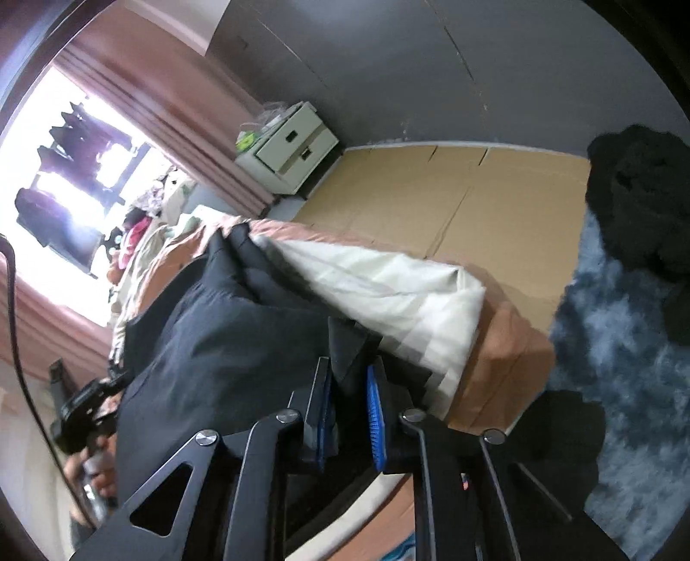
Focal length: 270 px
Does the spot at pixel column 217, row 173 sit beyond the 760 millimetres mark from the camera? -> yes
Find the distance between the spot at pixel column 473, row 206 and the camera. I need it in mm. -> 725 millimetres
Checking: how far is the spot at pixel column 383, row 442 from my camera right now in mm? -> 67 millimetres
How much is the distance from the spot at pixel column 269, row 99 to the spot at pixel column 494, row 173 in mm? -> 1377 millimetres
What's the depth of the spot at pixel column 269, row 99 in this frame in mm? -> 1260 millimetres
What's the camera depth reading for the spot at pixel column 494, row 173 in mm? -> 721 millimetres
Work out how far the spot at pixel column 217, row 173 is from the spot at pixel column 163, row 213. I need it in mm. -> 435 millimetres
